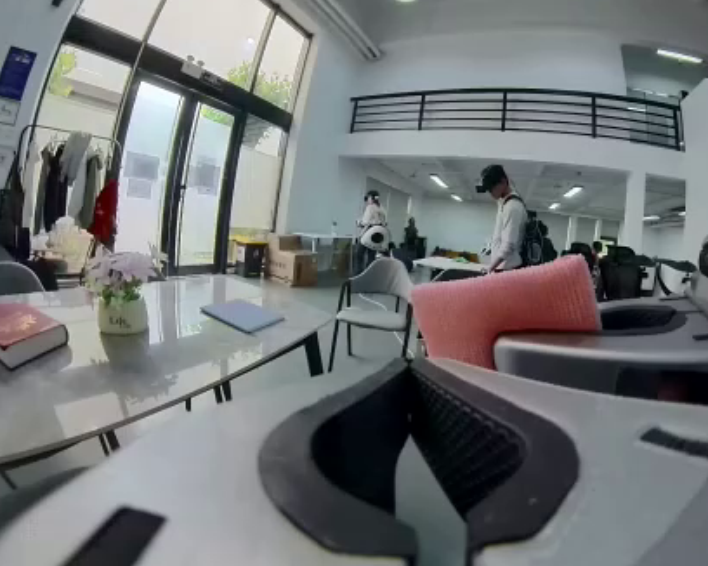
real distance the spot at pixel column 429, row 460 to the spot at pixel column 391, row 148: 16.5 feet
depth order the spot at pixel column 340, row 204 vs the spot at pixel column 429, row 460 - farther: the spot at pixel column 340, row 204
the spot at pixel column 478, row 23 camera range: 9.5 feet
